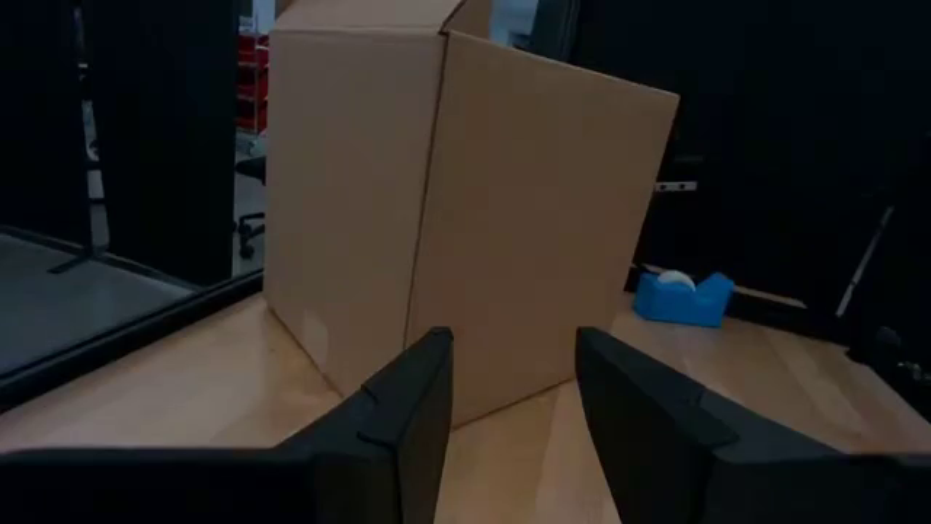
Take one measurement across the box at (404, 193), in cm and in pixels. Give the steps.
Actual span ≈ 32.2 cm
Endpoints: (270, 155), (631, 258)
Span in pixels = sqrt((631 - 270)^2 + (258 - 155)^2) = 375 px
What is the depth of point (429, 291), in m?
0.279
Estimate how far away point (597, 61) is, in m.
0.895
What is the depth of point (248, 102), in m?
3.472
